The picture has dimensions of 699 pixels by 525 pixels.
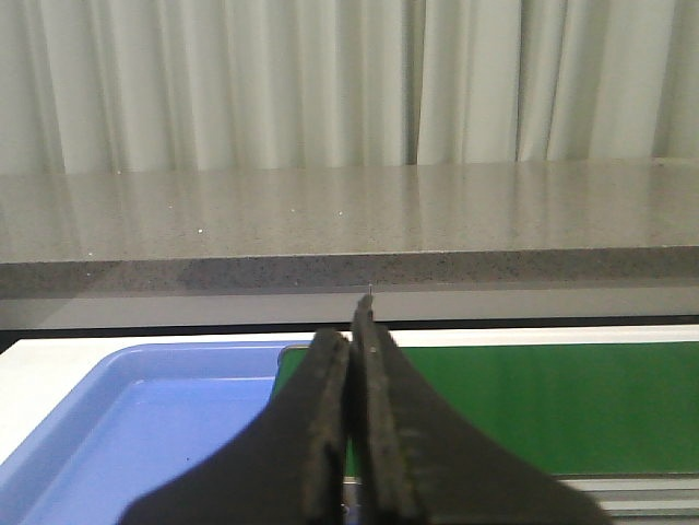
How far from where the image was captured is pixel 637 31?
1087mm

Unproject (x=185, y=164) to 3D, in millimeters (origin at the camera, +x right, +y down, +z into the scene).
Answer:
(-376, -167, 1222)

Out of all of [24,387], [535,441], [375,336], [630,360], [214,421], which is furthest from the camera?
[24,387]

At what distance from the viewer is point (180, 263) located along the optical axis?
0.614 metres

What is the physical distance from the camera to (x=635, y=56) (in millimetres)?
1102

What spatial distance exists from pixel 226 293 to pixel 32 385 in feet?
0.693

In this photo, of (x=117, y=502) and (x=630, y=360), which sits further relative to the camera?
(x=630, y=360)

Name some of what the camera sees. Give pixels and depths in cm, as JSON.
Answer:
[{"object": "blue tray", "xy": [143, 428], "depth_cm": 46.8}]

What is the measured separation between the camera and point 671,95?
1138 mm

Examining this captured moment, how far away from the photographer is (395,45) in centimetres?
109.5

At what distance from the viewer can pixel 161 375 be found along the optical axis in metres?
0.537

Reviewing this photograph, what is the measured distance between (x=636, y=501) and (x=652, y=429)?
0.053 m

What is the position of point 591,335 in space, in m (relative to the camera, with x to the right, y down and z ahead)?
(0.274, 0.110, 0.613)

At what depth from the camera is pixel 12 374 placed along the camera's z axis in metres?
0.562

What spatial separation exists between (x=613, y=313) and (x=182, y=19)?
38.16 inches

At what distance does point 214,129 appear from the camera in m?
1.191

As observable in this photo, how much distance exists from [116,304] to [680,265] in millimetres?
649

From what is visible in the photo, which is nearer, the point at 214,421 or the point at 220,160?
the point at 214,421
